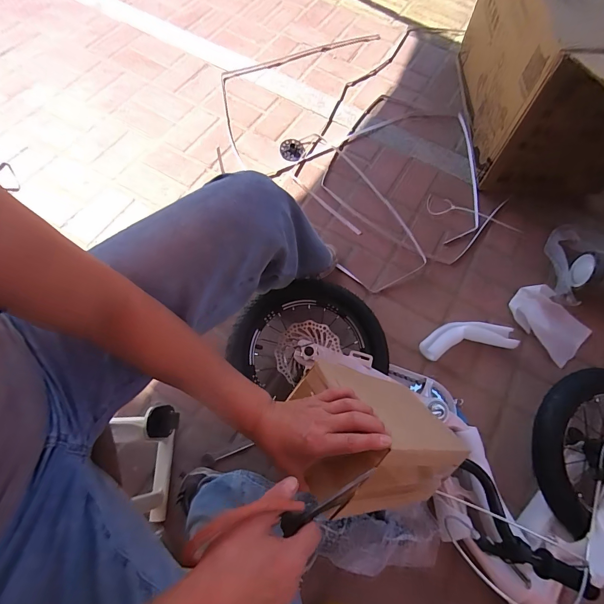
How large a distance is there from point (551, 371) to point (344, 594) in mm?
677

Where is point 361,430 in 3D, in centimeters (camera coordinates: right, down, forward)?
(6.5, 14.1, 37.4)

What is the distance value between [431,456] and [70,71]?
1.543 metres

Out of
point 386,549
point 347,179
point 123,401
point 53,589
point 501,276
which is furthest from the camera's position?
point 347,179

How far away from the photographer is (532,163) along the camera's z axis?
0.923 meters

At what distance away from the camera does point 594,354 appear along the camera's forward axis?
847 mm

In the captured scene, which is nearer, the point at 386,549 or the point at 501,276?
the point at 386,549

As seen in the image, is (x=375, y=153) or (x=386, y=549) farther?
(x=375, y=153)

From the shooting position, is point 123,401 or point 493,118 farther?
point 493,118

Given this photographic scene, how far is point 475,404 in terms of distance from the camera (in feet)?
2.639

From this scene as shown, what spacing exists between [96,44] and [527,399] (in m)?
1.732

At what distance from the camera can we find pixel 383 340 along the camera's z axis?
0.729 meters

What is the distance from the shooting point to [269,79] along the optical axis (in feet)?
3.757

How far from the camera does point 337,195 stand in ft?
3.342

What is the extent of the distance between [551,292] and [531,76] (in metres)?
0.516

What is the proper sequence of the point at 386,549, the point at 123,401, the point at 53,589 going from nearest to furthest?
the point at 53,589 < the point at 123,401 < the point at 386,549

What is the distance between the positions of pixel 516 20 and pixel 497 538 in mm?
1271

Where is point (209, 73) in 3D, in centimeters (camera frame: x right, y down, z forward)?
(-31.6, -78.1, 116.7)

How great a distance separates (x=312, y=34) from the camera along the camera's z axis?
1.283 metres

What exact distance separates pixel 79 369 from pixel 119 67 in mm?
1223

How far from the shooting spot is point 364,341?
0.742m

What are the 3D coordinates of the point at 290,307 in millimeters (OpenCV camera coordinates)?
(-25, 13, 764)

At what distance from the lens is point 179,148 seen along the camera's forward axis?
1.033 metres
